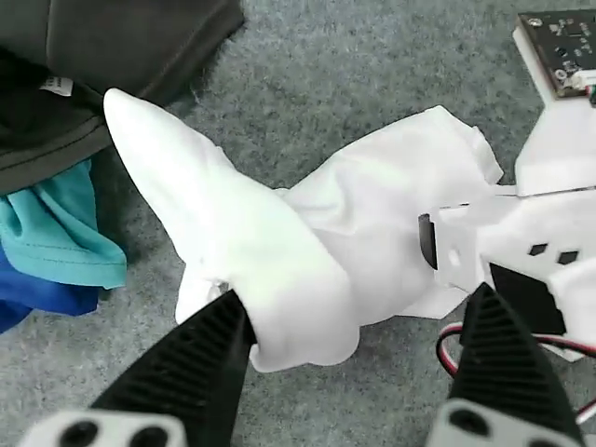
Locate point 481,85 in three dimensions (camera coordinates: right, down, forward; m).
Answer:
(0.133, -0.091, 0.290)

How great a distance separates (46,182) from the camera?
22.3cm

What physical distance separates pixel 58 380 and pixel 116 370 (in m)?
0.04

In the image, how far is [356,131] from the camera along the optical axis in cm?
28.4

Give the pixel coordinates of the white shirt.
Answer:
(280, 233)

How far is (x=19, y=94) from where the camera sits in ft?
0.71

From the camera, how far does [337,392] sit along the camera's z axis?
0.962ft

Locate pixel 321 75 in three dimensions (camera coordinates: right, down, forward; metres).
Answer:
(0.023, -0.094, 0.280)

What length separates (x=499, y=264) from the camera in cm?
14.5

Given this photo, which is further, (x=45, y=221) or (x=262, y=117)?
(x=262, y=117)

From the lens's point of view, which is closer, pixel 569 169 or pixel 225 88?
pixel 569 169

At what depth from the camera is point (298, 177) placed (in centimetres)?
28.3

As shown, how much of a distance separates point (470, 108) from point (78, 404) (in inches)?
12.89

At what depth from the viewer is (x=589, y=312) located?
119 millimetres

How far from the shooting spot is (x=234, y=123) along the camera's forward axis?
0.909 feet

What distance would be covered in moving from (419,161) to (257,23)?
0.14m

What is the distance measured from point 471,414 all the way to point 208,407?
0.05 metres
